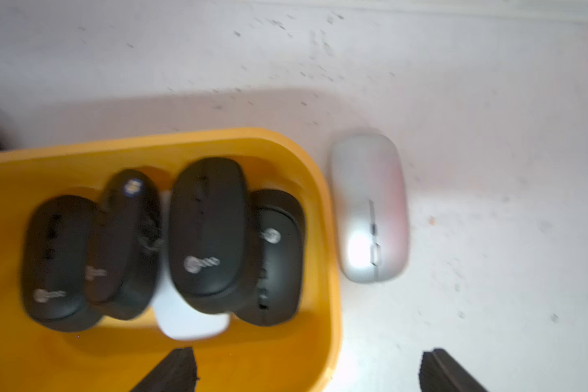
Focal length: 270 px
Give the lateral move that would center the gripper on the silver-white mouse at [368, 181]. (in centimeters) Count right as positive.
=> 4.0
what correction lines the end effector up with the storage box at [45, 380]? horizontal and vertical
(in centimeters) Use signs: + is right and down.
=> -19.2, 9.9
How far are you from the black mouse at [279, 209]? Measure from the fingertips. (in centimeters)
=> 12.0
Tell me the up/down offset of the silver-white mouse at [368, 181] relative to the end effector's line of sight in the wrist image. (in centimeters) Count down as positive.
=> -1.2
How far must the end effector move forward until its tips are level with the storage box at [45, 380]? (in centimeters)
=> 5.8
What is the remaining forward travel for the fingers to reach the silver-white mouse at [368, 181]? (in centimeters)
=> 13.7
